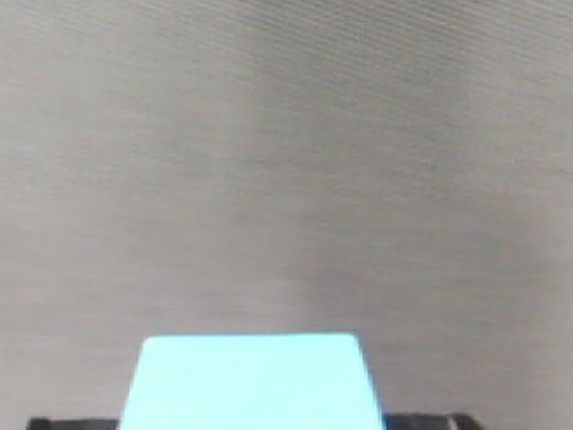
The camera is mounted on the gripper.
* **camera range to the spot at pixel (56, 26):** 21.2 cm
* **the spot at pixel (335, 149) distance from lens:** 20.8 cm
* **the spot at pixel (530, 97) distance to camera:** 20.5 cm
* **closest to lens, the spot at pixel (188, 339) or the spot at pixel (485, 325):** the spot at pixel (188, 339)
* **the spot at pixel (306, 168) depth from viewpoint:** 20.9 cm
* **the spot at pixel (258, 190) range from camera:** 21.0 cm
